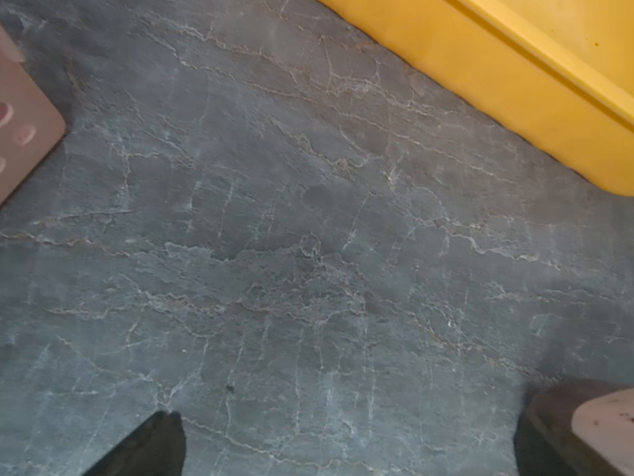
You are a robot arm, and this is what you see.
Right or left: which way to slide the gripper toward the yellow storage box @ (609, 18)?
[1] right
[2] left

[1] right

Determine if the end effector, advanced 50 centimeters along its pointing direction, would still be short of the yellow storage box.
[1] No
[2] Yes

[1] No

In the hand cam, gripper up or down to aim squarely at the yellow storage box?
[1] up
[2] down

[1] up

